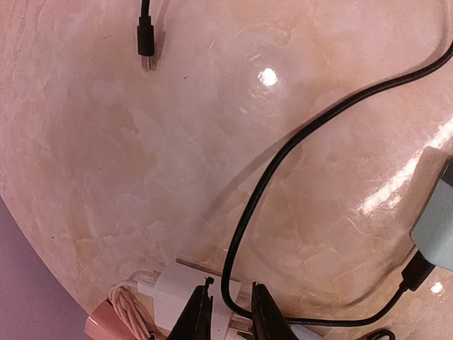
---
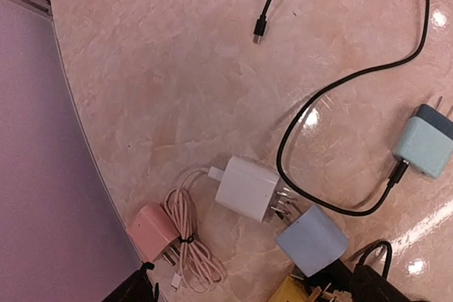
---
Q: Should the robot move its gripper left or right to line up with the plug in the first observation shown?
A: Left.
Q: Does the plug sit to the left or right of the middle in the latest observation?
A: Right.
